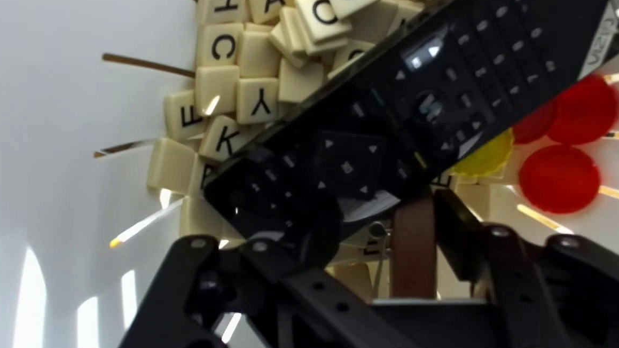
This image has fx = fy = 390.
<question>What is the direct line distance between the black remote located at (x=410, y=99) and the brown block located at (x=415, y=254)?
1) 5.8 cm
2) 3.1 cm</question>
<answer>1)</answer>
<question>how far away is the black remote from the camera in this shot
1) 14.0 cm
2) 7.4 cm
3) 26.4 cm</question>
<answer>1)</answer>
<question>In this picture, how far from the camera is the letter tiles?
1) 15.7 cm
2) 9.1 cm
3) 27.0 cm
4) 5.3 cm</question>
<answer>1)</answer>
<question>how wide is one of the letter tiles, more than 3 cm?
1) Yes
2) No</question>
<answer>2)</answer>
